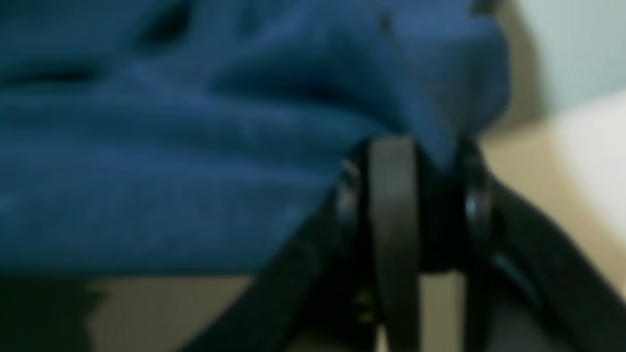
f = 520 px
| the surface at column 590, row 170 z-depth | 220 millimeters |
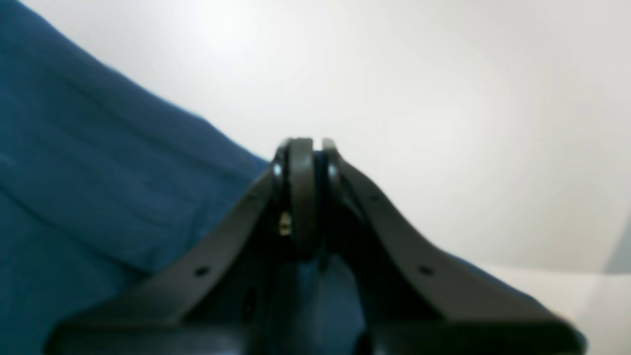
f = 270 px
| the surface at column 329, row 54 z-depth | 145 millimeters |
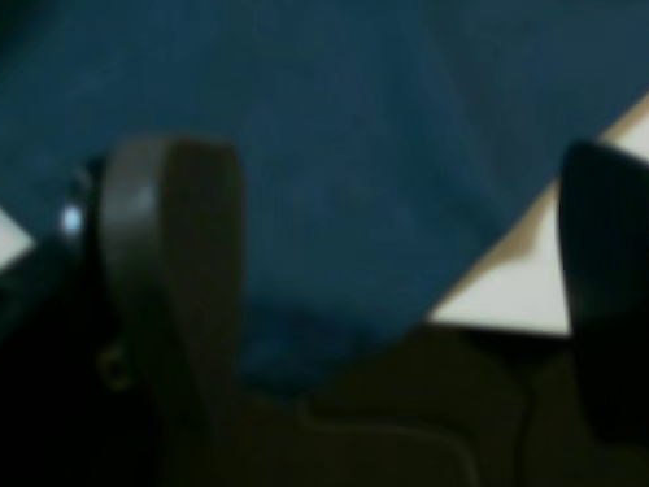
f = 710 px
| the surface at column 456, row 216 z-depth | 165 millimeters |
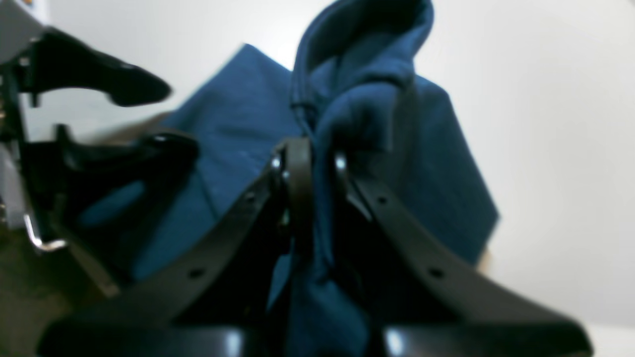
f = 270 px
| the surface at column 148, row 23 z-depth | 257 millimeters |
